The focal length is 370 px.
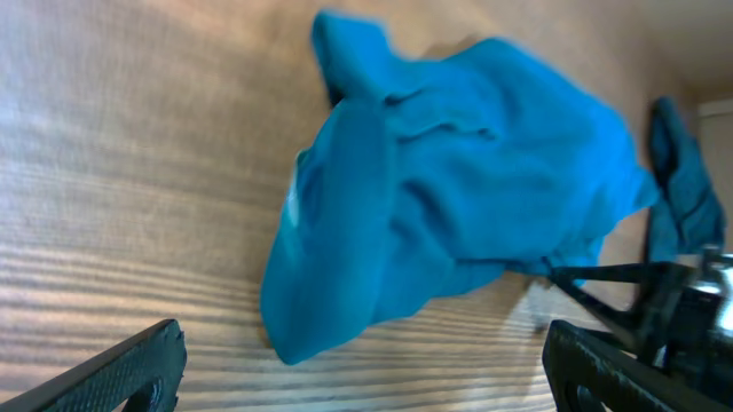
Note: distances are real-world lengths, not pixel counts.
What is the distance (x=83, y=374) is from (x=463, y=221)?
0.20 meters

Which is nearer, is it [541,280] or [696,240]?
[541,280]

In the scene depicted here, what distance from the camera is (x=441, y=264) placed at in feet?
0.73

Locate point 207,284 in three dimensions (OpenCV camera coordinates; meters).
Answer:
(-0.080, 0.039, 0.185)

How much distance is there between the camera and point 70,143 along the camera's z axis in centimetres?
15.7

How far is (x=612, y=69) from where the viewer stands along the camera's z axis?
527mm

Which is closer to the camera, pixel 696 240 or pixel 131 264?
pixel 131 264

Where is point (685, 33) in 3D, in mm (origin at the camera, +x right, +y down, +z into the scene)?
(547, -298, 634)

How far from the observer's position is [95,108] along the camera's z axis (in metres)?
0.16

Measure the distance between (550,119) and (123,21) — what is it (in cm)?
28.9

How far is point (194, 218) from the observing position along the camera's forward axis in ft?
0.60

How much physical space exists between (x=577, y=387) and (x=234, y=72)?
20.3 centimetres

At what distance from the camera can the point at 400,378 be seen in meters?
0.25

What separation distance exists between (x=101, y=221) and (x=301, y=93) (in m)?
0.12

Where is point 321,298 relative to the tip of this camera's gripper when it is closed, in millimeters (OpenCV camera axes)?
(-22, 11, 85)

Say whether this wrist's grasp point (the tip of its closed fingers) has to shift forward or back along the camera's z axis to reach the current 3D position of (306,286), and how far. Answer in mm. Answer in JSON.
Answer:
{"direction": "forward", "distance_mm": 89}

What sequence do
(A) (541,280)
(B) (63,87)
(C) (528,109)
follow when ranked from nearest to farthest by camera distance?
(B) (63,87) → (C) (528,109) → (A) (541,280)

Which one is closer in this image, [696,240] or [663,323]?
[663,323]

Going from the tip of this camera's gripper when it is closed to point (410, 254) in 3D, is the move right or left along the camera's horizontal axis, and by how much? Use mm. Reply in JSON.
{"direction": "right", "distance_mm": 25}

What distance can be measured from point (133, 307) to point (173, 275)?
0.068 ft

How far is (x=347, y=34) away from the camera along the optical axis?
21.1cm

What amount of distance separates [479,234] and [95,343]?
0.22 metres

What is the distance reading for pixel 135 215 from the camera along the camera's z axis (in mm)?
169

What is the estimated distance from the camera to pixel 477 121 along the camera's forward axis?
252mm

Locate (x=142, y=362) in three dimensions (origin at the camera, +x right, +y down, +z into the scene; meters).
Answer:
(-0.048, 0.033, 0.078)

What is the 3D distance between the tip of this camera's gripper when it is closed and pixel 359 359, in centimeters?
15.1

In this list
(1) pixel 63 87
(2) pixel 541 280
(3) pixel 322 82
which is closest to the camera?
(1) pixel 63 87
